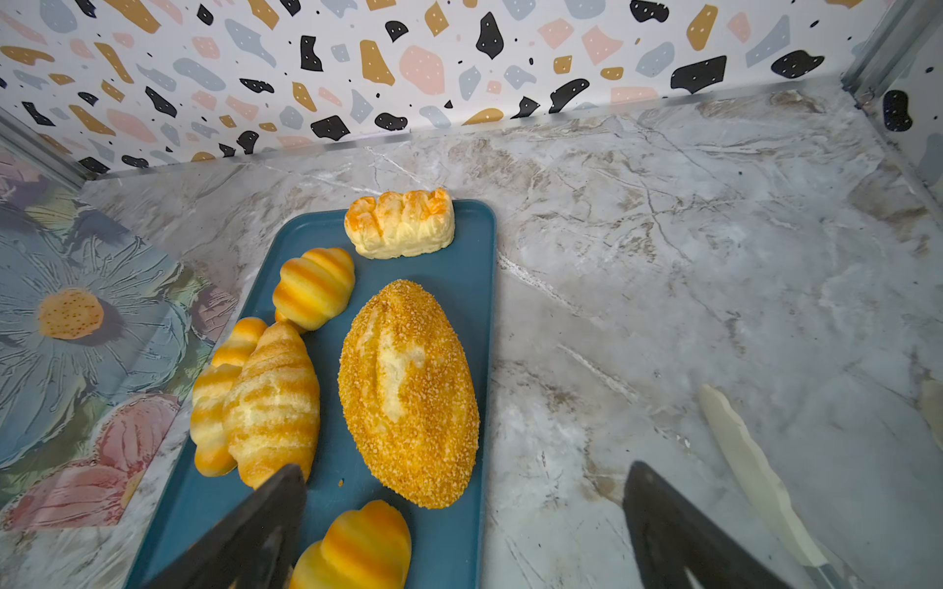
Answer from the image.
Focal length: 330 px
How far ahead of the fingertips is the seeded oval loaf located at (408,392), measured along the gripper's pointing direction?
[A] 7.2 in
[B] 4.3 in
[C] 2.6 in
B
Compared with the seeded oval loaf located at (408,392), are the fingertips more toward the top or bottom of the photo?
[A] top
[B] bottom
B
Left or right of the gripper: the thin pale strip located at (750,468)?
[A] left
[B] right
B
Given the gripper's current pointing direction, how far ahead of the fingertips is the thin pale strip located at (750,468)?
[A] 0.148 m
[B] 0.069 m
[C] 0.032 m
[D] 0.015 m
B
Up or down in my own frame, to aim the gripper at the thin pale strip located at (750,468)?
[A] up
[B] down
B
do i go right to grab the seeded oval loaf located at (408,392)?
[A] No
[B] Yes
A
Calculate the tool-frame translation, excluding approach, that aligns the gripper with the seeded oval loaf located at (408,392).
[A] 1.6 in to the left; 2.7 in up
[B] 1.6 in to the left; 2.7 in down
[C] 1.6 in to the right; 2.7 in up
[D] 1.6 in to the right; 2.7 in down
B
